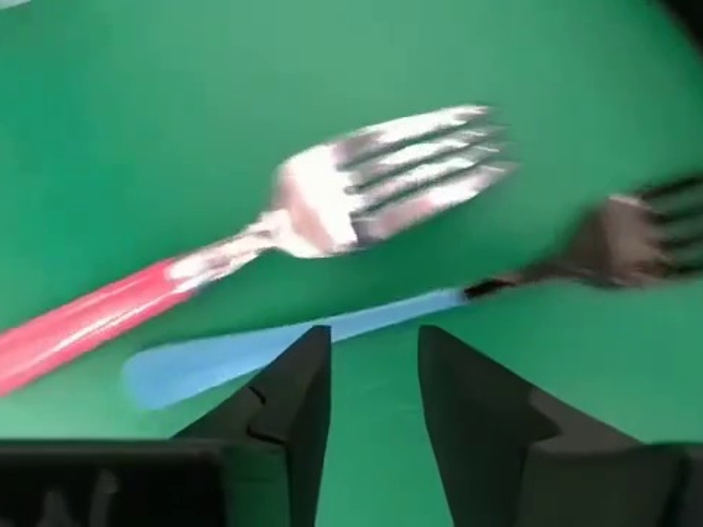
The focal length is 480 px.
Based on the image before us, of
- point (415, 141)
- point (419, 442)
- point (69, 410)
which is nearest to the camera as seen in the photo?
point (415, 141)

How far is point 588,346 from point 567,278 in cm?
2.0

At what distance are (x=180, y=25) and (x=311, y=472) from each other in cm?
13.8

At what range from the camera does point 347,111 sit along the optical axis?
0.140m

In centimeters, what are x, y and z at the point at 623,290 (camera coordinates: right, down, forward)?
(7.3, 0.7, 13.2)

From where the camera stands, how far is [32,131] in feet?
0.521

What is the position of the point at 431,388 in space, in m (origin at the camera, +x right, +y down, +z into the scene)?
(0.015, 0.024, 0.094)

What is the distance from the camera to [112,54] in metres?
0.151

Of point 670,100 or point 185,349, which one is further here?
point 185,349

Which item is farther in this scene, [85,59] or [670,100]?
[85,59]

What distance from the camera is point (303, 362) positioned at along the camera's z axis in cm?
8.4

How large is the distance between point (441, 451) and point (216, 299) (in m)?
0.091

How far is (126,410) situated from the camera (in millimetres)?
162

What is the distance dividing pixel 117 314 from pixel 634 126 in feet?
0.517

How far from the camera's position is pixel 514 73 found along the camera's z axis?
0.433 feet

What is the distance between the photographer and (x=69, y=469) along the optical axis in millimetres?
33

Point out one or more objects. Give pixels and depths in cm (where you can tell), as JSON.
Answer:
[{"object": "blue-handled fork", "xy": [339, 330]}, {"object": "red-handled fork", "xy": [93, 321], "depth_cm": 14.9}]

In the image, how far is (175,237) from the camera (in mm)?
153
